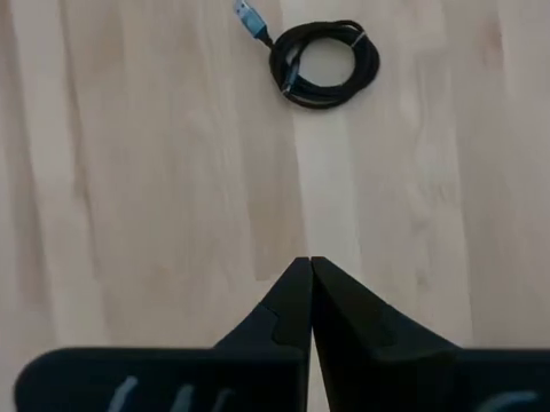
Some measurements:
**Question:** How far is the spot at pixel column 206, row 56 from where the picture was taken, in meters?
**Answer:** Roughly 0.316 m

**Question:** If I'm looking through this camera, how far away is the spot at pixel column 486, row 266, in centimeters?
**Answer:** Roughly 31.9 cm

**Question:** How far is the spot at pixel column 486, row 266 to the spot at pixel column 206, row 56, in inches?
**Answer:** Roughly 11.8 in

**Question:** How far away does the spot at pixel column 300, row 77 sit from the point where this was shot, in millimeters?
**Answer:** Roughly 310 mm

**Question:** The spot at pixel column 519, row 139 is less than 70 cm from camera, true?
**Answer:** Yes

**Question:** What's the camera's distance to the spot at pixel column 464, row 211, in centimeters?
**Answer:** Roughly 31.8 cm

